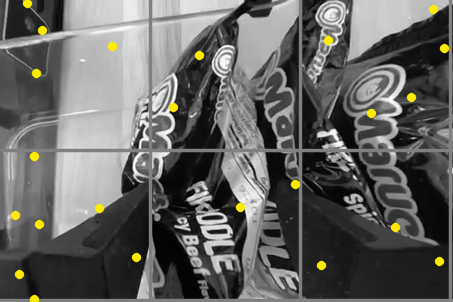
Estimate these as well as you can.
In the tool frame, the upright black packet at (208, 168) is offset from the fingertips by 0.003 m to the left, 0.016 m up and 0.005 m back.
